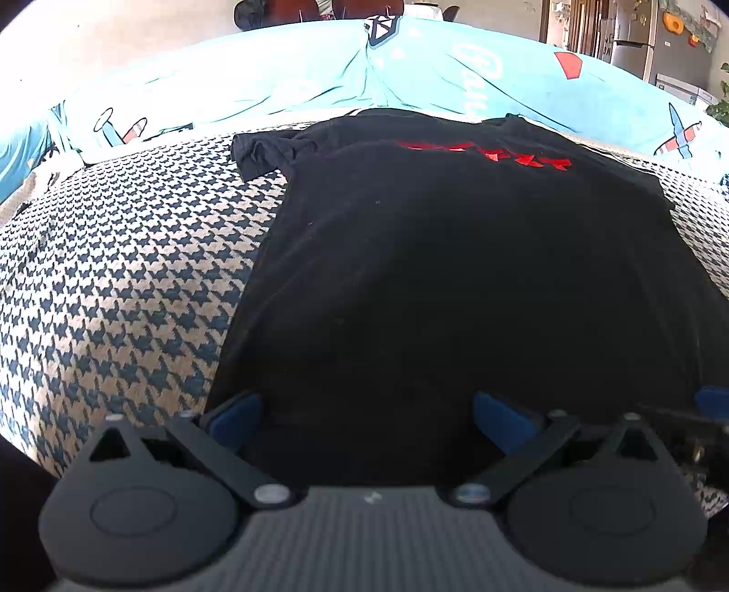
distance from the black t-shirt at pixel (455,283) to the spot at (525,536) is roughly 17 cm
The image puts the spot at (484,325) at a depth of 18 cm.
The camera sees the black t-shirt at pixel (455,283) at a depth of 20 cm.
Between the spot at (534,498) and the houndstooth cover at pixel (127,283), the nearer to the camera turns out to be the spot at (534,498).
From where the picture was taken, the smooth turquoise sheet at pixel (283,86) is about 45 cm away.
